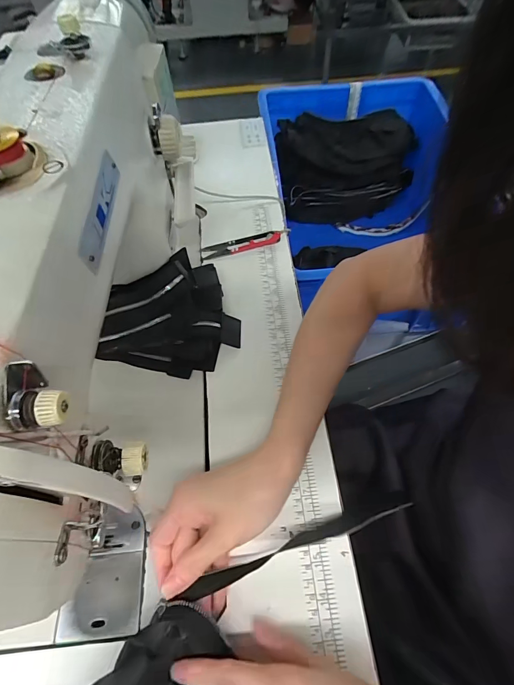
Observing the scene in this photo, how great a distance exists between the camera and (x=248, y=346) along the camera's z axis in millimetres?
401

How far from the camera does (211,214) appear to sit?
513 millimetres

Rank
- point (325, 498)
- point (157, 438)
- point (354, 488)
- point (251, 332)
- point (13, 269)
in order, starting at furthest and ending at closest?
point (354, 488), point (251, 332), point (157, 438), point (325, 498), point (13, 269)

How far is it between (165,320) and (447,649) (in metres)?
0.442

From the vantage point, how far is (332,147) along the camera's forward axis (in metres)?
0.760

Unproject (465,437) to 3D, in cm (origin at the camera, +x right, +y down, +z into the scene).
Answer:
(18.9, 8.6, 33.2)

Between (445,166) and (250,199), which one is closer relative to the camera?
(250,199)

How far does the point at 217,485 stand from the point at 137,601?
118 mm

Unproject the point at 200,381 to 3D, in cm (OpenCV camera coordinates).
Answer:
(-5.8, 4.0, 37.8)

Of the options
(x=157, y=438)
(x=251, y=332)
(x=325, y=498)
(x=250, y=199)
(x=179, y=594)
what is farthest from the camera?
(x=250, y=199)

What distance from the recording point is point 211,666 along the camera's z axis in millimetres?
241

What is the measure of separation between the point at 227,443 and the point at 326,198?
2.117 ft

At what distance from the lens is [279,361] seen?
0.390 meters

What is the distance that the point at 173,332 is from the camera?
386 mm

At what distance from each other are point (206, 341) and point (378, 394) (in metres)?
0.789

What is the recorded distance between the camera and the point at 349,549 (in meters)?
0.299

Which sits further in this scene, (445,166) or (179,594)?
(445,166)

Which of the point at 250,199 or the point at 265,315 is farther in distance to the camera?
the point at 250,199

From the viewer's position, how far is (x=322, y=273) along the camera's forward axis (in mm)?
513

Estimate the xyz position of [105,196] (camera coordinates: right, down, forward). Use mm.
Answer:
(-105, -101, 254)

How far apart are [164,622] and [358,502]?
10.77 inches

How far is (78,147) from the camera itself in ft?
0.840

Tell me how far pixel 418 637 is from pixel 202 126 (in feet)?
2.512
